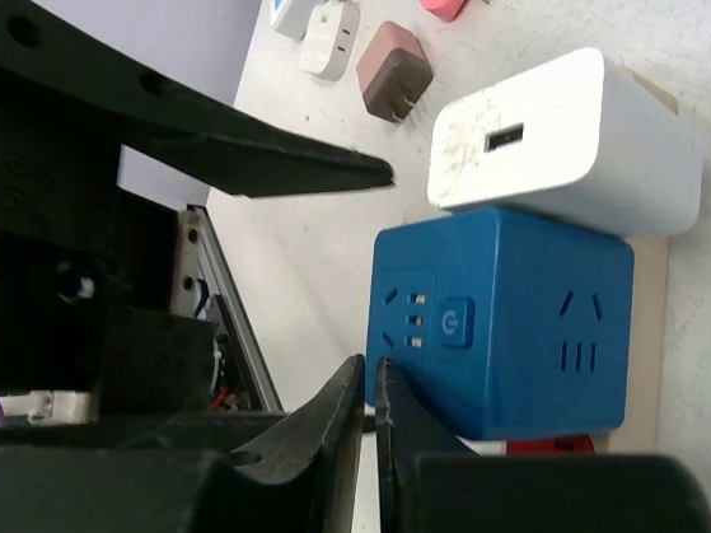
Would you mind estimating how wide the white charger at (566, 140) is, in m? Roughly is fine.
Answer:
My estimate is 0.04 metres.
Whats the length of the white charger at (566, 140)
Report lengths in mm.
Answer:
I'd guess 74 millimetres.
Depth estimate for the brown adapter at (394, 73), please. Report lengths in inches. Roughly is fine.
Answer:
12 inches or so.
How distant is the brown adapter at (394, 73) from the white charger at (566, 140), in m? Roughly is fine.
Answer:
~0.21 metres
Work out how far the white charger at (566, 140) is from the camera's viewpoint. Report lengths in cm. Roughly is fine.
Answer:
It's 11 centimetres away.
